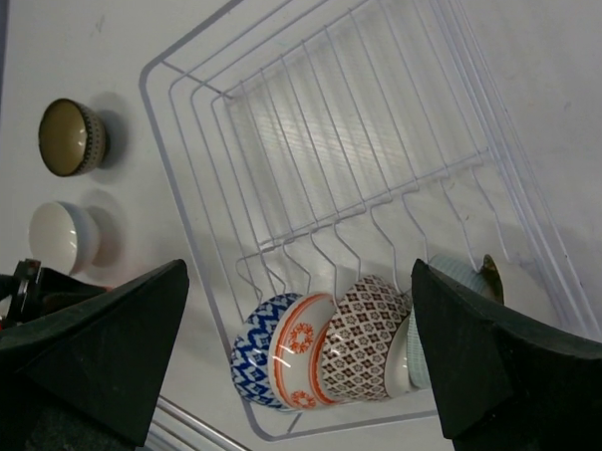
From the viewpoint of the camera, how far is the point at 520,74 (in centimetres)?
35.5

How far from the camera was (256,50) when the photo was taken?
0.482m

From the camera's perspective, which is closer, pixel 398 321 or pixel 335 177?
pixel 398 321

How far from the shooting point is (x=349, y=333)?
314mm

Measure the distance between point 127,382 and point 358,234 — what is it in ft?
1.158

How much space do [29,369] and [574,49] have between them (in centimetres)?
43.3

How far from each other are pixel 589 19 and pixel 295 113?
0.294 metres

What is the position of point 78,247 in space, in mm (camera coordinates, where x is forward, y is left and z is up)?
(572, 322, -32)

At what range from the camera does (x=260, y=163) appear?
0.490 m

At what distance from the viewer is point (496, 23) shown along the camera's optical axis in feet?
1.185

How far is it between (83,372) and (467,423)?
0.090 metres

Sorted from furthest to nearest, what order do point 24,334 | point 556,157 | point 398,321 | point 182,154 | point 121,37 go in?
point 121,37 → point 182,154 → point 556,157 → point 398,321 → point 24,334

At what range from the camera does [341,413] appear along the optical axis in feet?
1.517

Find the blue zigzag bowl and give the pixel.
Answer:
(259,348)

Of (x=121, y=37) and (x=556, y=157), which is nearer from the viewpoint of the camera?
(x=556, y=157)

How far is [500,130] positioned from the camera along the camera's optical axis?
1.200ft

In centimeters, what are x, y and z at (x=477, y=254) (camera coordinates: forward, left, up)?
(38.4, -17.6, -2.9)

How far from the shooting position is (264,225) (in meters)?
0.493
